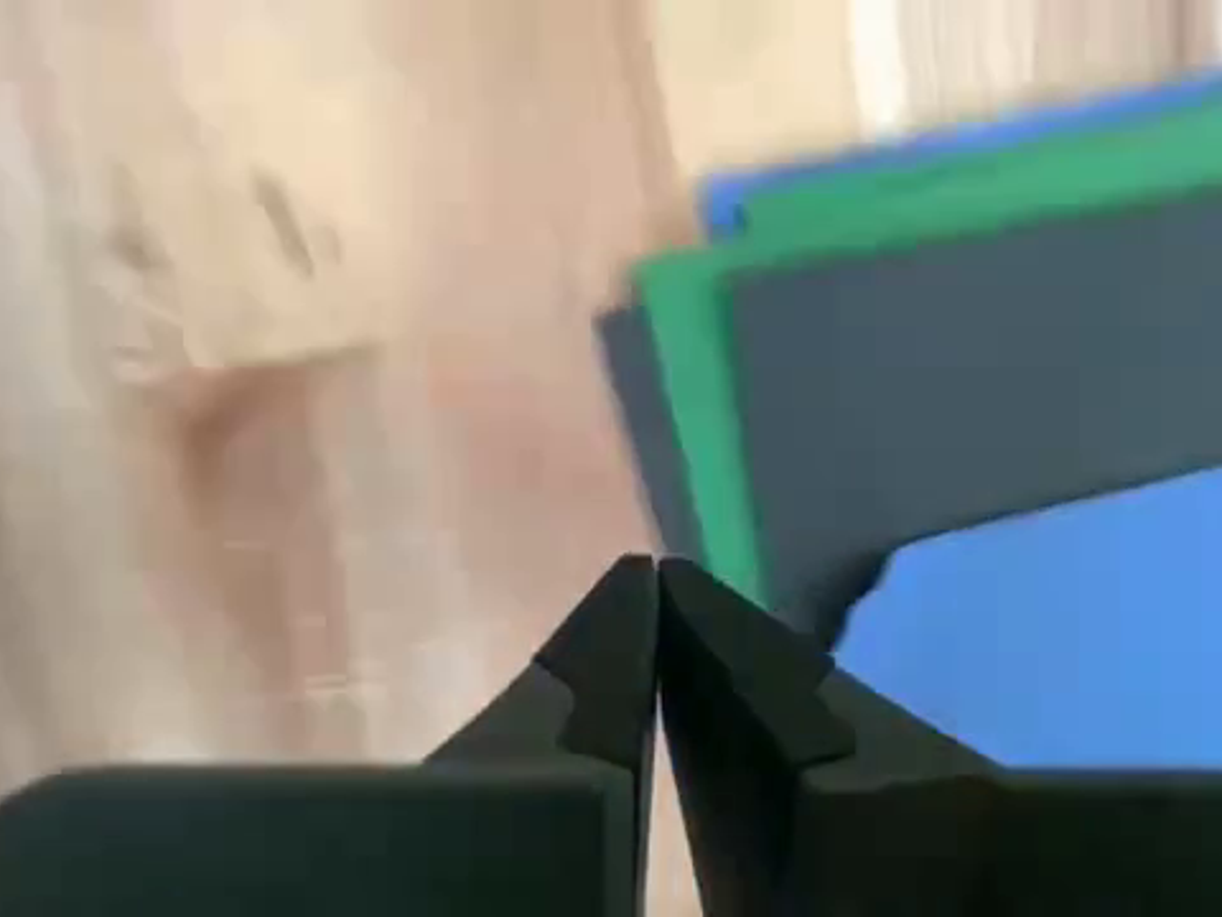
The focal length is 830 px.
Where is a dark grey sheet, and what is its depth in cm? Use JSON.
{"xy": [989, 378], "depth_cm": 16.8}
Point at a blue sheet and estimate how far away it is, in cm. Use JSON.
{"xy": [1154, 625], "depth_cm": 18.7}
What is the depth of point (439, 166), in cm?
13.7
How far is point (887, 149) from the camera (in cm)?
15.8
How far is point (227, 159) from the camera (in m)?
0.129
